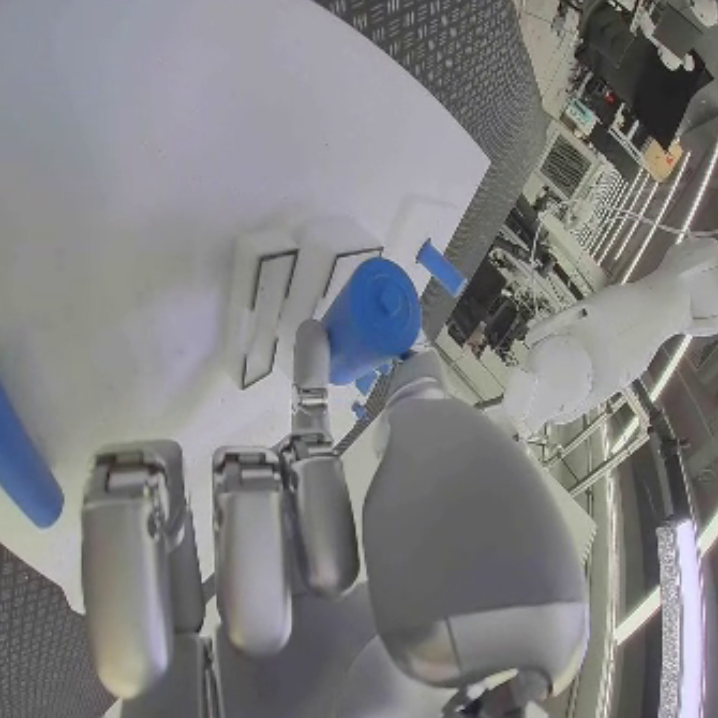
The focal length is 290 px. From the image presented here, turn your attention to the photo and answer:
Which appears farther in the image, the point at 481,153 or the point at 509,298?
the point at 509,298

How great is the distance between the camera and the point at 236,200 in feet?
0.29

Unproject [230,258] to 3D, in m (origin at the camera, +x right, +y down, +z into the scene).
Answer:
(-0.046, -0.030, 0.098)

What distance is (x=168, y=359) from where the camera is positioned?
9.4 centimetres

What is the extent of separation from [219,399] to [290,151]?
97 mm

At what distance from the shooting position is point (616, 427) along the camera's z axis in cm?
190.1

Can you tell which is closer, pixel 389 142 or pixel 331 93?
pixel 331 93

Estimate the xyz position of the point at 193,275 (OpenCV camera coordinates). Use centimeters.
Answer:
(-5.5, -2.4, 8.8)

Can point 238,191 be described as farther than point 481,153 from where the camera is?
No

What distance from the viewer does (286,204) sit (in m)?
0.10

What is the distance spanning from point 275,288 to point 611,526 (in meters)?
2.54

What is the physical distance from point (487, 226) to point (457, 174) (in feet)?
0.89

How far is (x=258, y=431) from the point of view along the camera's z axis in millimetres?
187

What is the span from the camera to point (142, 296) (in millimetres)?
75

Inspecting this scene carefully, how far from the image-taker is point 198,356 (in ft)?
0.35

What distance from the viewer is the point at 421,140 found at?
0.15 meters

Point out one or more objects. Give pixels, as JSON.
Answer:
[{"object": "long blue bar", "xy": [3, 434]}]

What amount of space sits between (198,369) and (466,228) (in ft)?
1.11
